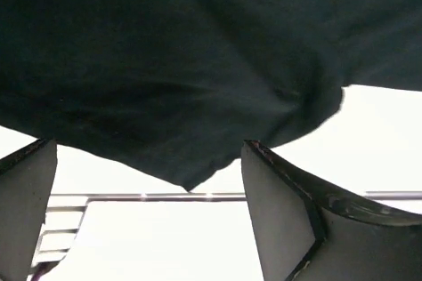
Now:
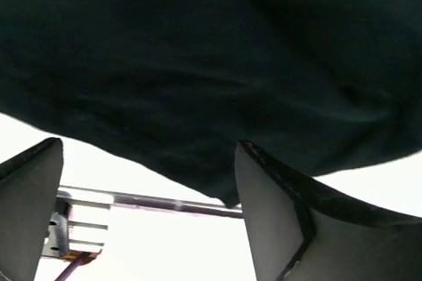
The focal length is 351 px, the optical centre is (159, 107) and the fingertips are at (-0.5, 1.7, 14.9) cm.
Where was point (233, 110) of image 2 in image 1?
[201, 112]
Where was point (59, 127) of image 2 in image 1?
[60, 137]
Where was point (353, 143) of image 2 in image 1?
[278, 128]
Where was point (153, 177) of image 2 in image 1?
[129, 174]
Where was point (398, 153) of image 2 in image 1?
[304, 132]
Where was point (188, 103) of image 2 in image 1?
[168, 108]
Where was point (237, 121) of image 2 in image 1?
[202, 120]
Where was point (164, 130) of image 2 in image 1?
[146, 132]
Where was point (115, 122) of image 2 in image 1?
[108, 128]
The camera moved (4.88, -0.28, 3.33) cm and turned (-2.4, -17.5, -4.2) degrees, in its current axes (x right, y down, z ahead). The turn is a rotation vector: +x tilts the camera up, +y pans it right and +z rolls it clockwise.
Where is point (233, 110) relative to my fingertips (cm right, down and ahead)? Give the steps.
Match in image 1: (201, 112)
Lens distortion: small
Corrected for the turn = (201, 112) rotated by (2.4, 17.5, 4.2) degrees = (318, 105)
Disparity in x = 318 - 233 = 85 px
Pixels from centre = 318 - 159 = 159 px
Depth = (focal length · move right - pixels from centre · move ahead) / disparity = (351 · 4.88 - 159 · 3.33) / 85 = (1712.88 - 529.47) / 85 = 1183.41 / 85 = 13.9 cm
Right of the camera = (x - centre x) · depth / focal length = (233 - 159) · 13.9 / 351 = 2.9 cm
Down from the camera = (y - centre y) · depth / focal length = (110 - 107) · 13.9 / 351 = 0.1 cm
From the fingertips = (right, down, depth) - fingertips = (2.9, 0.1, 13.9) - (-0.5, 1.7, 14.9) = (3.4, -1.6, -1.0) cm
Between the fingers? maybe
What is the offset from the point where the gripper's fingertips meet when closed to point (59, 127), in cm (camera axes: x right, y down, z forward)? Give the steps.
Match in image 1: (60, 137)
Lens distortion: small
Corrected for the turn = (60, 137) rotated by (2.4, 17.5, 4.2) degrees = (168, 118)
Disparity in x = 168 - 59 = 109 px
Pixels from centre = 168 - 159 = 9 px
Depth = (focal length · move right - pixels from centre · move ahead) / disparity = (351 · 4.88 - 9 · 3.33) / 109 = (1712.88 - 29.97) / 109 = 1682.91 / 109 = 15.4 cm
Right of the camera = (x - centre x) · depth / focal length = (59 - 159) · 15.4 / 351 = -4.4 cm
Down from the camera = (y - centre y) · depth / focal length = (127 - 107) · 15.4 / 351 = 0.9 cm
From the fingertips = (right, down, depth) - fingertips = (-4.4, 0.9, 15.4) - (-0.5, 1.7, 14.9) = (-3.9, -0.8, 0.5) cm
Between the fingers? maybe
